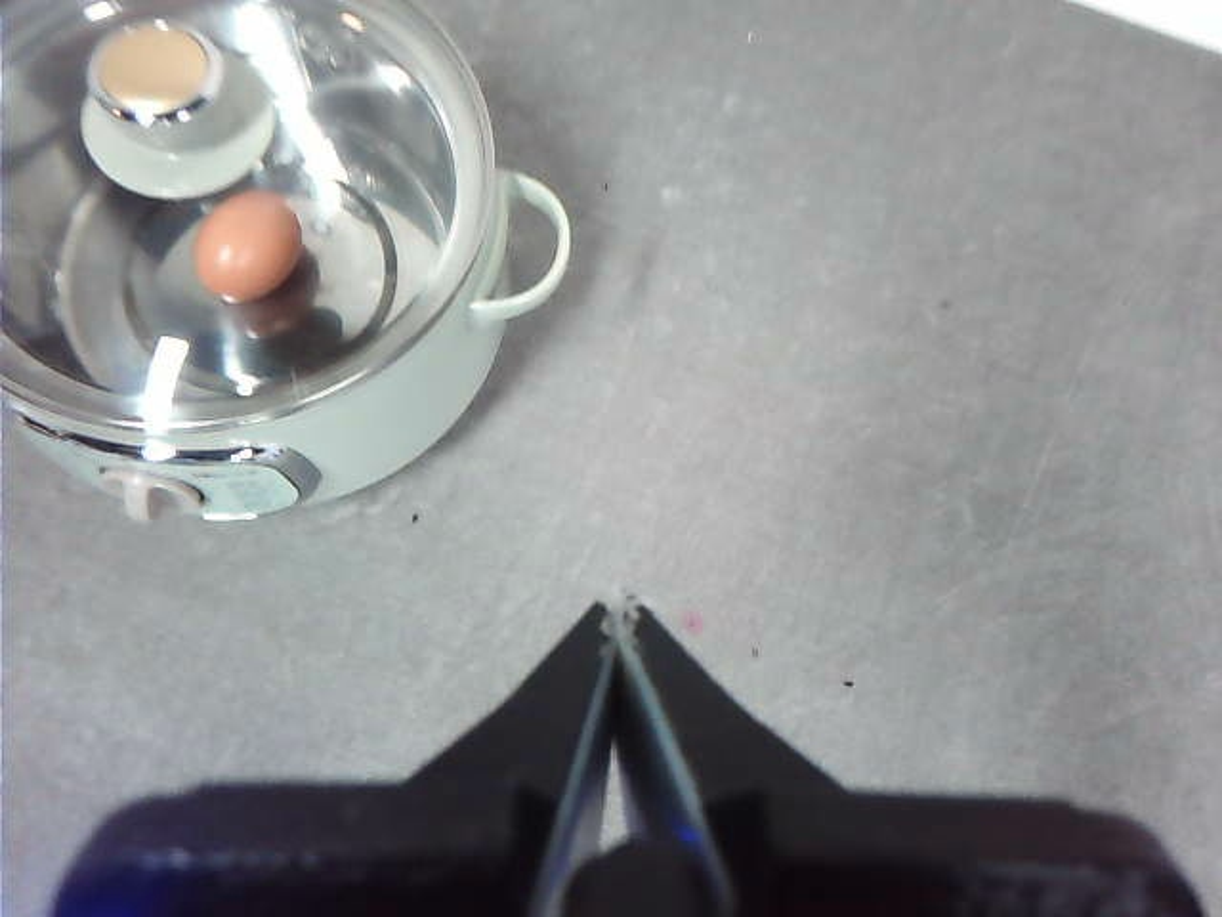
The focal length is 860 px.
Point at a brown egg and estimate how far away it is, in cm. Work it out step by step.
Position in the image: (249, 243)
Opposite edges: (202, 283), (290, 210)
Size in the image = √((290 − 202)² + (283 − 210)²) = 114 px
True size ≈ 5.3 cm
Distance from the camera = focal length × true size ÷ size in the image = 860 × 5.3 ÷ 114 = 40.0 cm
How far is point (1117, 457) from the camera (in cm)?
51.8
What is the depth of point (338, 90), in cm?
40.9
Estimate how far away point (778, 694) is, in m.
0.45
